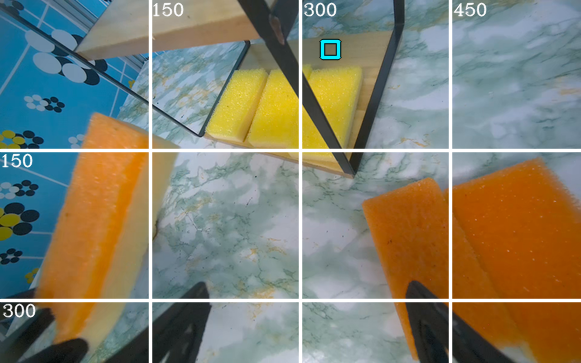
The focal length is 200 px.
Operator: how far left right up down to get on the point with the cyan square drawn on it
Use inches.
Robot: Needs 1.5 inches to the right and 4.3 inches up to point at the point with the cyan square drawn on it.
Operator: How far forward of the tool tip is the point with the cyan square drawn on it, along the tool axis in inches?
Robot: 11.5 inches forward.
